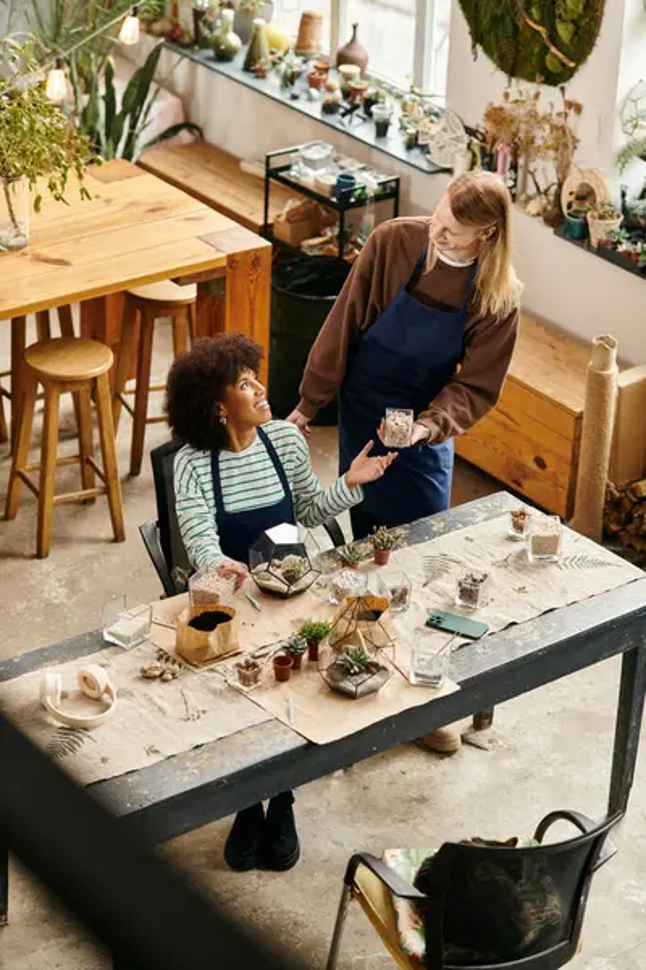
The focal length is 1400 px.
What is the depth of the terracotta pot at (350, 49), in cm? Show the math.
Endpoints: (354, 23), (362, 75)
Physical size ≈ 25.0 cm
Size in pixels = √((362 - 354)² + (75 - 23)²) = 53 px
Distance from the camera = focal length × physical size / size in pixels = 1400 × 25.0 / 53 = 660.4 cm
